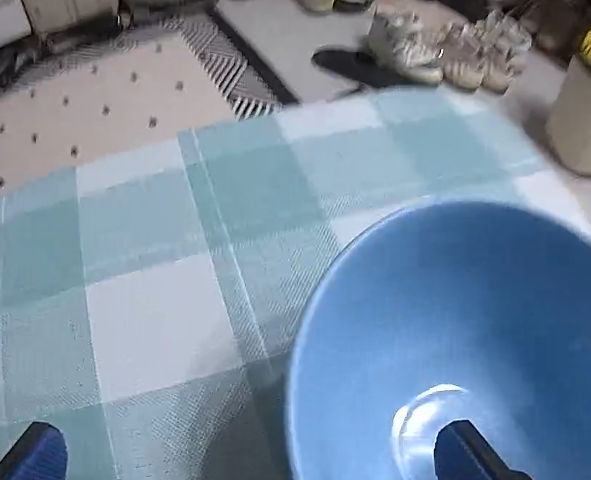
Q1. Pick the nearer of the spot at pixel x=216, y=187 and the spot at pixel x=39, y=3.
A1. The spot at pixel x=216, y=187 is nearer.

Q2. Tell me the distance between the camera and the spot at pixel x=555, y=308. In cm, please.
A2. Around 18.3 cm.

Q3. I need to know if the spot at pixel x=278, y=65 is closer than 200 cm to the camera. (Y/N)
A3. Y

